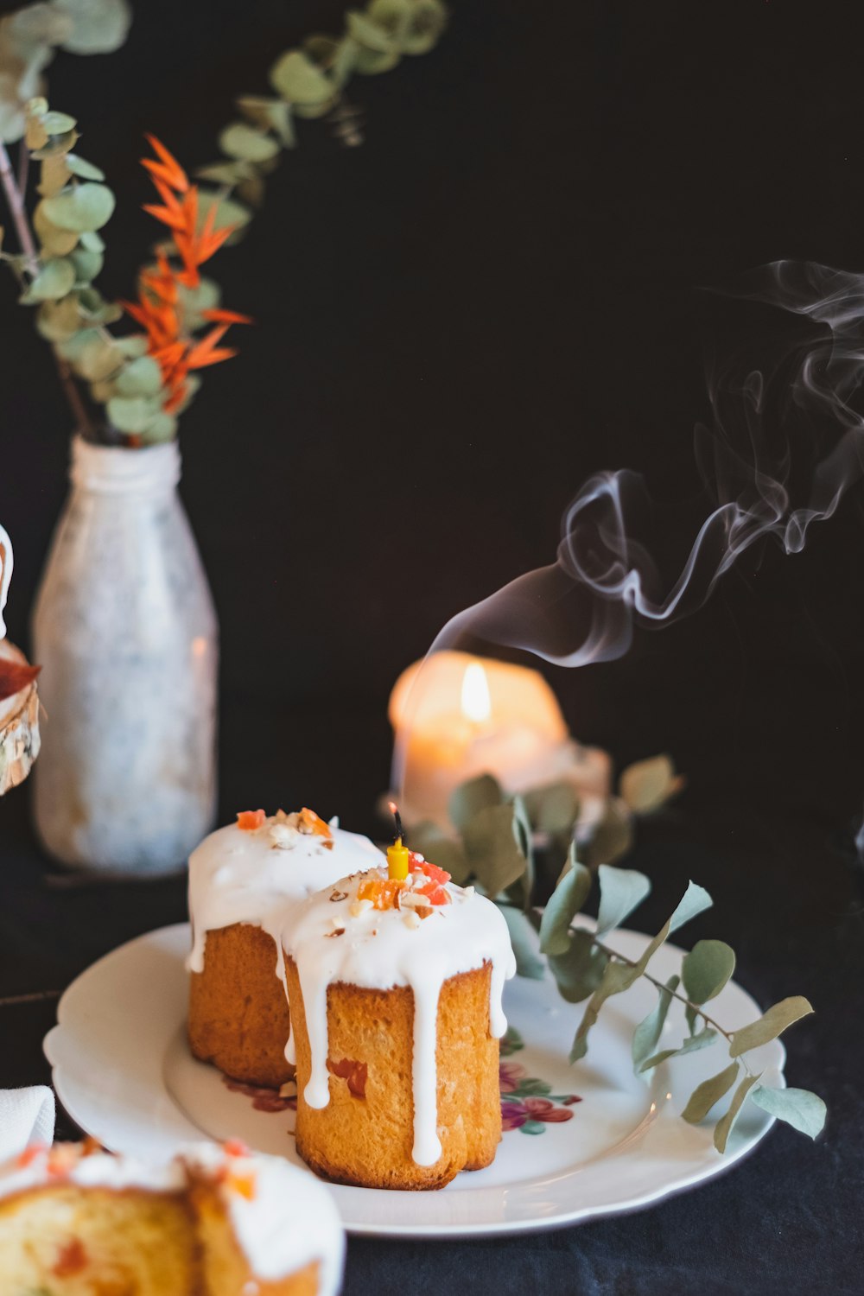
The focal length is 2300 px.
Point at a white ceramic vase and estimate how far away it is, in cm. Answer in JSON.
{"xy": [127, 668], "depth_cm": 95.6}
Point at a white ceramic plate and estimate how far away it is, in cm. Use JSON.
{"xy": [543, 1101], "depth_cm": 79.2}
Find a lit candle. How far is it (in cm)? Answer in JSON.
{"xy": [483, 733], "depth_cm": 101.5}
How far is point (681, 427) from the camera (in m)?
1.088
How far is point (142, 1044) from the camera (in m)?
0.808
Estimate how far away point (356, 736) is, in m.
1.135
